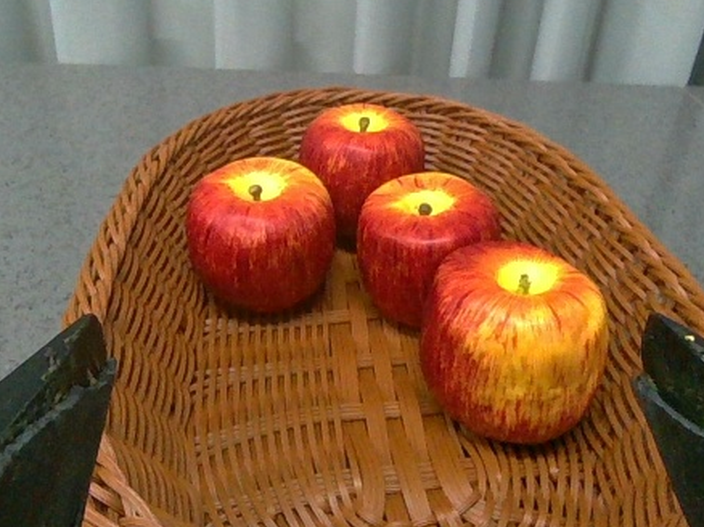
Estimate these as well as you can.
Tell me the horizontal and vertical moves to align the end effector with the apple basket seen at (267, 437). Give it in inches.
left: 0.9 inches, then down: 5.4 inches
How far is the apple basket from me, looking through this camera (inches)?
~9.7 inches
